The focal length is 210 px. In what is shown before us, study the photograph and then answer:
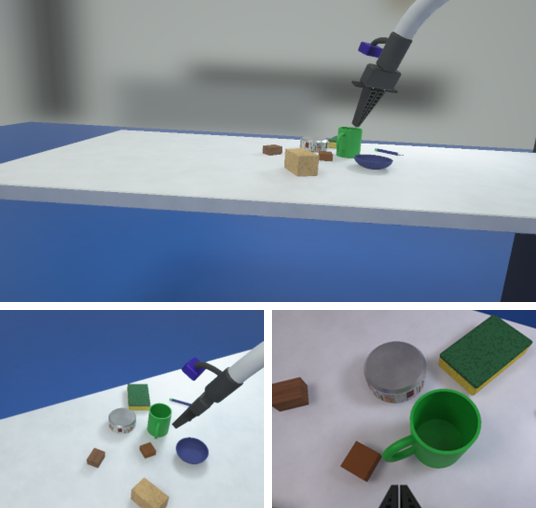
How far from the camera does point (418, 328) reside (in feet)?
1.172

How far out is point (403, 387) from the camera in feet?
0.893

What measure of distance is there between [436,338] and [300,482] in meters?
0.287

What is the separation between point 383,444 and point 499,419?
15.7cm

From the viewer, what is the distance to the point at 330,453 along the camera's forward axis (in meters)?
0.277

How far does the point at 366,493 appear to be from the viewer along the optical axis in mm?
254

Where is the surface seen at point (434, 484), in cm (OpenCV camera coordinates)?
(3.6, 9.1, 25.5)

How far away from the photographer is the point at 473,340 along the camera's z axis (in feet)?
1.011

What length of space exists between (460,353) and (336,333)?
0.679 feet

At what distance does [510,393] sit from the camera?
30.0cm

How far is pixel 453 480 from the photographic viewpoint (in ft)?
0.838

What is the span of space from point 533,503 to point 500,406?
0.402ft

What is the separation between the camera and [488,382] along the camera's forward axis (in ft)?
0.995

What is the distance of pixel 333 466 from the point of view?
0.269m

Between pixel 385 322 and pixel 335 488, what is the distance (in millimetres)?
272

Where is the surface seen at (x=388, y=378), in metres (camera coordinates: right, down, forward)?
(-0.021, -0.039, 0.279)

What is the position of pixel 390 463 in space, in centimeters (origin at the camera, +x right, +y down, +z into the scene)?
(-1.7, 6.9, 26.8)
